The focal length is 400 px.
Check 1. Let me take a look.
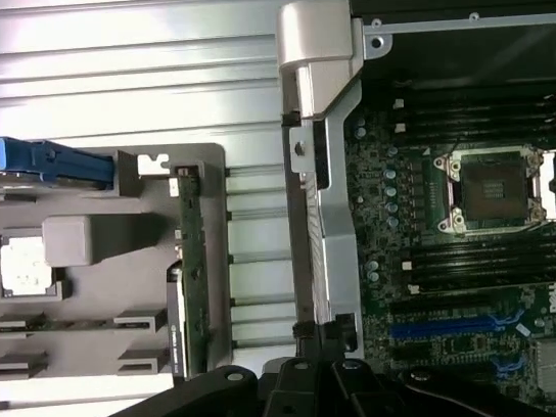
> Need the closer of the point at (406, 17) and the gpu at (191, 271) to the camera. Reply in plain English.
For the point at (406, 17) versus the gpu at (191, 271), closer to the camera is the point at (406, 17).
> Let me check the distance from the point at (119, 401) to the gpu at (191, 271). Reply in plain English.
Measured in 3D, the distance from the point at (119, 401) to the gpu at (191, 271) is 17.1 cm.
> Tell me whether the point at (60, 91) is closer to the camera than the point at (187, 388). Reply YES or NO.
NO
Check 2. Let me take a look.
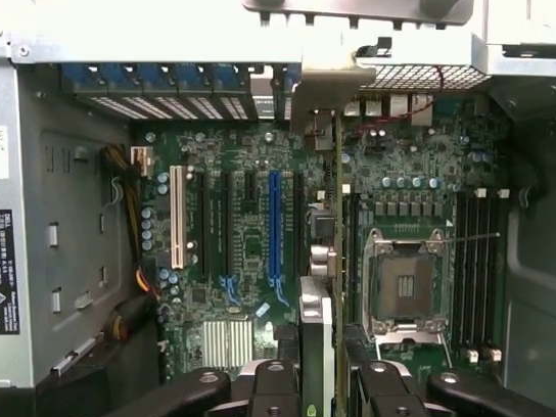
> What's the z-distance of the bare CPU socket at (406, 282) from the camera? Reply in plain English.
The camera depth at the bare CPU socket at (406, 282) is 34.8 cm.
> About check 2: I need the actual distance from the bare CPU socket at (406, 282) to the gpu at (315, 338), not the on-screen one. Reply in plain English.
Taking depth into account, the bare CPU socket at (406, 282) and the gpu at (315, 338) are 24.0 cm apart.
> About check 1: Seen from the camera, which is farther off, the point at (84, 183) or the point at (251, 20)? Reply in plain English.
Between the point at (84, 183) and the point at (251, 20), the more distant from the lens is the point at (251, 20).
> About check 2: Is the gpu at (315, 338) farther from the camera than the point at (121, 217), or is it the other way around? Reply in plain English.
Ranking the gpu at (315, 338) and the point at (121, 217) by depth, the farther comes out as the point at (121, 217).
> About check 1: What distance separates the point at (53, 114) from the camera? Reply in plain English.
The distance from the camera to the point at (53, 114) is 37.8 cm.
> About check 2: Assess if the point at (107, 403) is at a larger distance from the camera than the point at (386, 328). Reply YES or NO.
NO
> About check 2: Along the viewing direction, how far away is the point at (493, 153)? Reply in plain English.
The camera sees the point at (493, 153) at a depth of 34.3 cm.
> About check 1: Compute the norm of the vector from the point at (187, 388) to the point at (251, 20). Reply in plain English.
The direct distance between the point at (187, 388) and the point at (251, 20) works out to 34.7 cm.
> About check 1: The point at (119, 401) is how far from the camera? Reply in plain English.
From the look of it, the point at (119, 401) is 37.5 cm from the camera.
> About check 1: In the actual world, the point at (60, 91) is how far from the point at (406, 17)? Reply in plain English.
The straight-line distance between the point at (60, 91) and the point at (406, 17) is 31.8 cm.
